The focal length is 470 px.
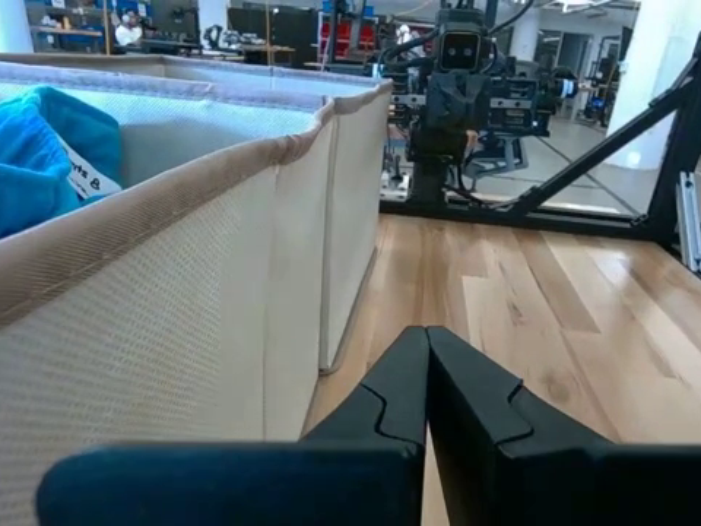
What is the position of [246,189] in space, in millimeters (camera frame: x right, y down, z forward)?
(-31, -22, 143)

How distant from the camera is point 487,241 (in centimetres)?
68.6

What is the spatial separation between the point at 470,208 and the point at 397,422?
73.0cm

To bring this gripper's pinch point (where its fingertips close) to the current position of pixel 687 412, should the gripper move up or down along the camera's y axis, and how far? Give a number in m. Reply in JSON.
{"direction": "down", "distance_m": 0.100}

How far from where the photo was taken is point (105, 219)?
0.081 m

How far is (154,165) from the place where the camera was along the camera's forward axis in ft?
1.011

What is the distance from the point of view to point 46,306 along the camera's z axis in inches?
2.79

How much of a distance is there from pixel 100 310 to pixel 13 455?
2.4cm

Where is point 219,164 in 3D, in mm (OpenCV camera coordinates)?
(-33, -25, 123)

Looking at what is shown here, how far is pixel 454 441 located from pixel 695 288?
25.50 inches

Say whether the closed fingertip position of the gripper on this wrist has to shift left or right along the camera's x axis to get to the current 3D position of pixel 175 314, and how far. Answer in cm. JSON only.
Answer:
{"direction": "left", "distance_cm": 5.8}

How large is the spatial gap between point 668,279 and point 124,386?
67.4 centimetres

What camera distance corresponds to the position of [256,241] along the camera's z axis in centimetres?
16.1

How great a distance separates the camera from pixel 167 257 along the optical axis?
103 millimetres

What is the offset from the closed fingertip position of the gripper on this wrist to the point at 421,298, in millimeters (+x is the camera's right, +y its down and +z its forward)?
(59, 19, 406)

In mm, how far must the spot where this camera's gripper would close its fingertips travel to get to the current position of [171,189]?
67

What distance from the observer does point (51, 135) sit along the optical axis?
200mm

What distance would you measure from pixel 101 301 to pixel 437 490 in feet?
0.869

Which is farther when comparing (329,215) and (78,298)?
(329,215)

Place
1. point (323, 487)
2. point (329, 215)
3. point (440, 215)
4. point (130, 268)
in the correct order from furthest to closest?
1. point (440, 215)
2. point (329, 215)
3. point (130, 268)
4. point (323, 487)

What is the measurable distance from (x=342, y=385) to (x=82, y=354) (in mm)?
308

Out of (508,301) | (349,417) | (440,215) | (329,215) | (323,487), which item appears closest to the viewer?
(323,487)

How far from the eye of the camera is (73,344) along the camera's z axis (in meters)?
0.079

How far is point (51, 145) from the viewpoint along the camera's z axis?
195 mm

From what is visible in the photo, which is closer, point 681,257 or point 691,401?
point 691,401

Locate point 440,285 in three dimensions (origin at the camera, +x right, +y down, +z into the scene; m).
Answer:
(0.106, 0.027, 0.546)

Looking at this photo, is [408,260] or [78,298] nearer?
[78,298]
